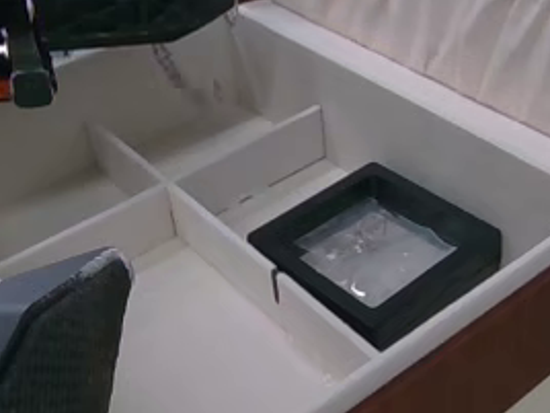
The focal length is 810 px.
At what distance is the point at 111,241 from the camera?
0.31 meters

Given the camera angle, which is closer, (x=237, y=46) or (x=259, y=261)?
(x=259, y=261)

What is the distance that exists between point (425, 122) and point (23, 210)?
0.17m

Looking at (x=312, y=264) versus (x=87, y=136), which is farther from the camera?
(x=87, y=136)

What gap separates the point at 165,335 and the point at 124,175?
0.300 feet

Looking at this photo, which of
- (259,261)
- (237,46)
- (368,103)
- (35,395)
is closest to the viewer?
(35,395)

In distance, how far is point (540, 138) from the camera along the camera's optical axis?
0.29 metres

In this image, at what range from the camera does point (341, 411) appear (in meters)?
0.20

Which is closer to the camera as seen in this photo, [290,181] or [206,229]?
[206,229]

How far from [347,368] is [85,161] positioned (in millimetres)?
168

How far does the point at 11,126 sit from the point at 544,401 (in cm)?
23.4

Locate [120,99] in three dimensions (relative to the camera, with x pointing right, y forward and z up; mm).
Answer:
(-68, 361, 47)

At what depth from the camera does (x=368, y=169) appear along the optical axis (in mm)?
328

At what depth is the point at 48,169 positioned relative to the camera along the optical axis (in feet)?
1.16

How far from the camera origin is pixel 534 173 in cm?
27.1

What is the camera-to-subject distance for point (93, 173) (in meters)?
0.36

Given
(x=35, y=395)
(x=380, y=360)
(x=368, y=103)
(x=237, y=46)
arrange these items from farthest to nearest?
(x=237, y=46), (x=368, y=103), (x=380, y=360), (x=35, y=395)

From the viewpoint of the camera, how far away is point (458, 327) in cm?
21.5

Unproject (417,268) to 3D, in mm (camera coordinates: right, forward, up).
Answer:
(52, 287, -23)

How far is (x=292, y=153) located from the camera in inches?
13.81

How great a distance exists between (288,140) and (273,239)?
0.07 metres

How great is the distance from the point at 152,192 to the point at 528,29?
15.5 centimetres

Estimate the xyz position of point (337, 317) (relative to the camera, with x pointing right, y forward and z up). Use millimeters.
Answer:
(20, 254, -36)
